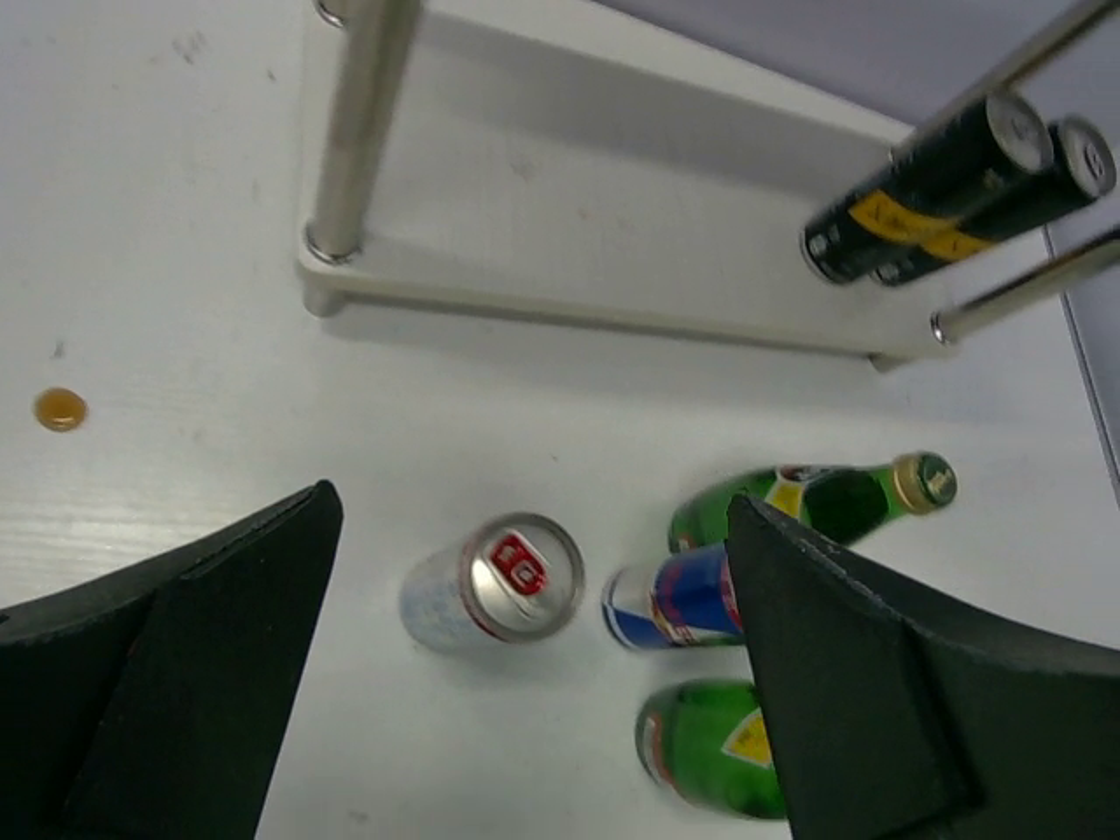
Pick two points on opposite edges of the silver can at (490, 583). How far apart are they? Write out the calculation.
True span ≈ 4.5 cm
Edges: (473, 532), (510, 643)
Span in pixels = √((510 − 473)² + (643 − 532)²) = 117 px
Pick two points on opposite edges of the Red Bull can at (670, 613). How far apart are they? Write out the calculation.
True span ≈ 4.5 cm
Edges: (659, 560), (678, 646)
Span in pixels = √((678 − 659)² + (646 − 560)²) = 88 px
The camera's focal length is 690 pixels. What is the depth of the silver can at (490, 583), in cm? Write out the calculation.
Distance = focal length × true span / span in pixels = 690 × 4.5 / 117 = 26.5 cm
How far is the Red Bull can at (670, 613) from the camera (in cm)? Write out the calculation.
Distance = focal length × true span / span in pixels = 690 × 4.5 / 88 = 35.3 cm
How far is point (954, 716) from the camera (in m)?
0.06
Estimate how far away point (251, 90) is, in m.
0.43
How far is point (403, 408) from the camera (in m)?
0.41
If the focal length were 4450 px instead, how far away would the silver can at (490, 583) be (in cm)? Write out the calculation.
Distance = focal length × true span / span in pixels = 4450 × 4.5 / 117 = 171.2 cm
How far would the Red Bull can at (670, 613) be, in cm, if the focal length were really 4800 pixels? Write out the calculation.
Distance = focal length × true span / span in pixels = 4800 × 4.5 / 88 = 245.5 cm
